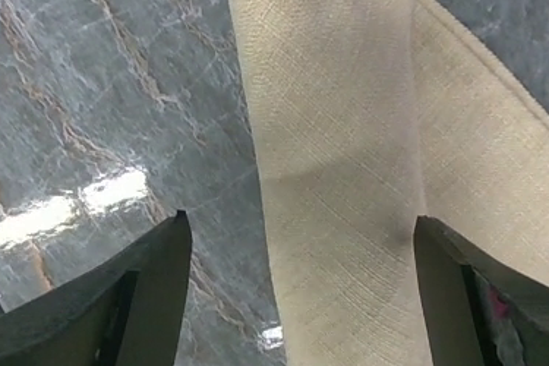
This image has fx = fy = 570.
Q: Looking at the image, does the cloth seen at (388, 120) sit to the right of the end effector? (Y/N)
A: Y.
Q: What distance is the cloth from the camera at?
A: Estimated at 159 mm.
